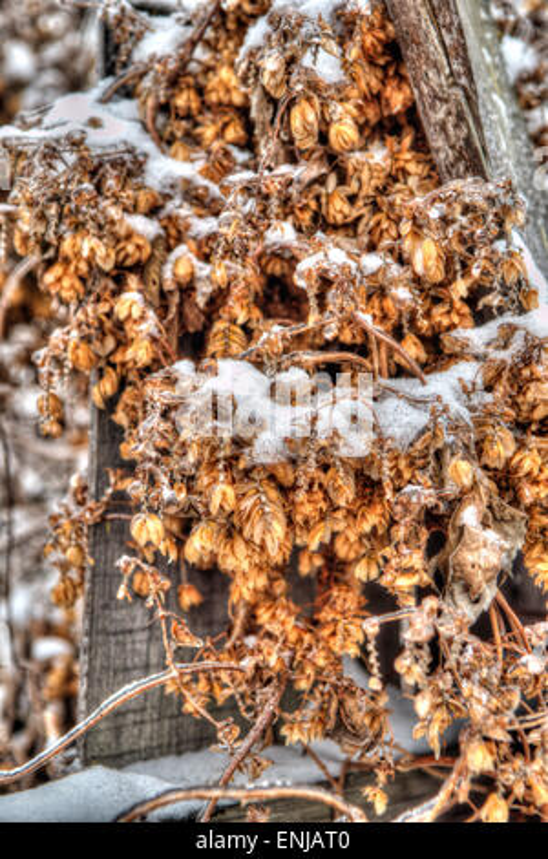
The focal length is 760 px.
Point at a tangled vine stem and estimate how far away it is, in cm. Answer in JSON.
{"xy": [245, 797], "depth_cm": 41.6}
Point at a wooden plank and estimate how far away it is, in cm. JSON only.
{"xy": [132, 638], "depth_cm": 59.4}
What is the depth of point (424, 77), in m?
0.54
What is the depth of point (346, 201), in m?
0.56
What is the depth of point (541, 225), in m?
0.64
